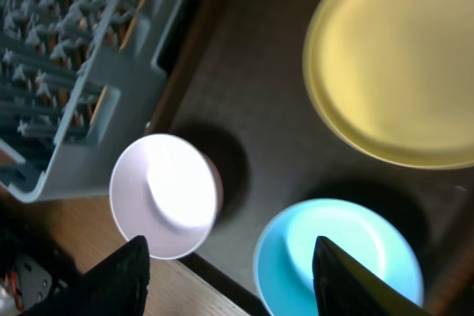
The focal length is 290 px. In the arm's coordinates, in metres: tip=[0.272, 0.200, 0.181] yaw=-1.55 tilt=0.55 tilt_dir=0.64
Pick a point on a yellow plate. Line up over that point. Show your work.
Yellow plate: at (408, 57)
Going straight down, the gripper lands at: (295, 196)
Offset right in the image ≈ 0.095 m
Offset up in the image ≈ 0.121 m
Image right, in the arm's axes = (cos(yaw), sin(yaw)) = (cos(-1.55), sin(-1.55)) = (0.021, -1.000)
Image up, in the arm's axes = (-sin(yaw), cos(yaw)) = (1.000, 0.021)
Move = offset right × image right + offset up × image up = 0.095 × (0.021, -1.000) + 0.121 × (1.000, 0.021) = (0.123, -0.092) m
New position = tip + move = (0.272, 0.200) + (0.123, -0.092) = (0.395, 0.108) m
Length of the move = √(0.123² + (-0.092)²) = 0.154 m
Lined up before the move (within 0.02 m)? 0.154 ≥ 0.02, so no
